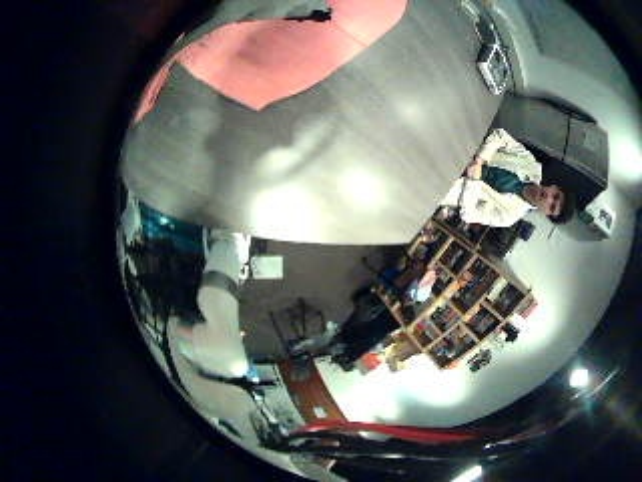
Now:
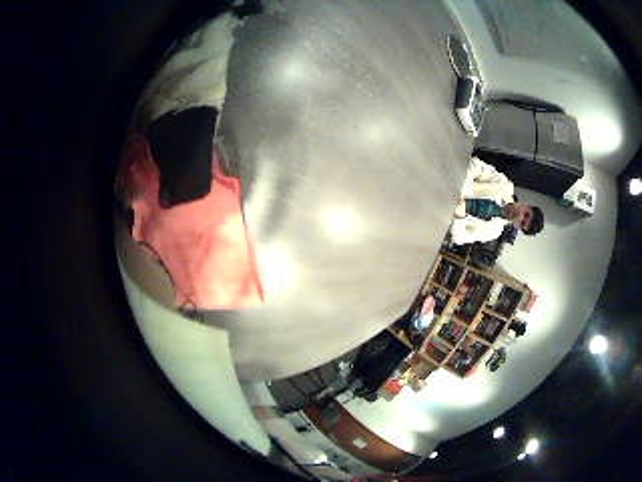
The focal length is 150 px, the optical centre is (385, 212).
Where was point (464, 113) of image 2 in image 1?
[484, 66]
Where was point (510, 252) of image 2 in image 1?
[522, 250]
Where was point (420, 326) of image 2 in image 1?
[415, 296]
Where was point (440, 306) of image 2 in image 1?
[439, 288]
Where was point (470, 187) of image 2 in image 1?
[491, 155]
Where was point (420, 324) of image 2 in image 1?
[416, 294]
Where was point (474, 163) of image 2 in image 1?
[500, 134]
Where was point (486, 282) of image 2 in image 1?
[492, 274]
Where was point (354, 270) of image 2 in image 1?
[373, 127]
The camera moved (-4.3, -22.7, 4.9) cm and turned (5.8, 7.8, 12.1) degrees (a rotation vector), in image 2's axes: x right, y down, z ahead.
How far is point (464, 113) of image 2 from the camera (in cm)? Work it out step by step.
Same point in image 1: (484, 66)
Lens distortion: too large to triangulate
Depth by eye ≈ 33.3 cm
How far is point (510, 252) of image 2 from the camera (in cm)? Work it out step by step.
Same point in image 1: (522, 250)
Lens distortion: too large to triangulate
Depth by eye ≈ 155.0 cm
